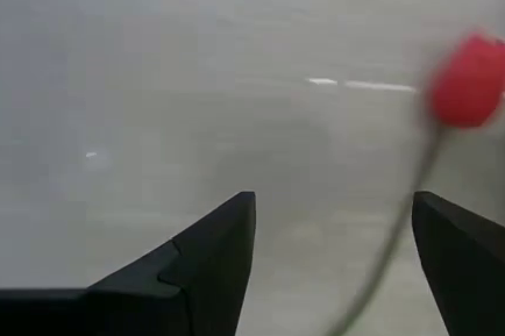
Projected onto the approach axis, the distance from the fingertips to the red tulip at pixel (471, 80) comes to 0.088 meters.
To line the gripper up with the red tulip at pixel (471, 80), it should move 0.069 meters to the right and 0.021 meters up.
